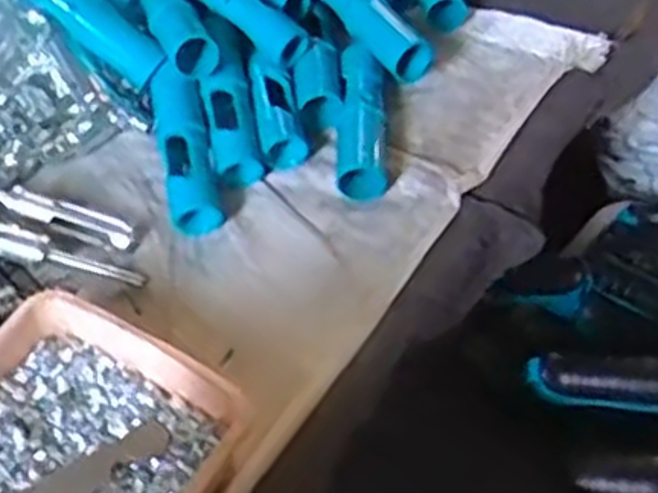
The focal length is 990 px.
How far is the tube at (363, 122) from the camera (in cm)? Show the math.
Edges: (357, 43), (362, 202)
Actual span ≈ 10.2 cm
Span in pixels = sqrt((362 - 357)^2 + (202 - 43)^2) = 159 px
Depth = focal length * actual span / span in pixels = 990 * 10.2 / 159 = 63.5 cm
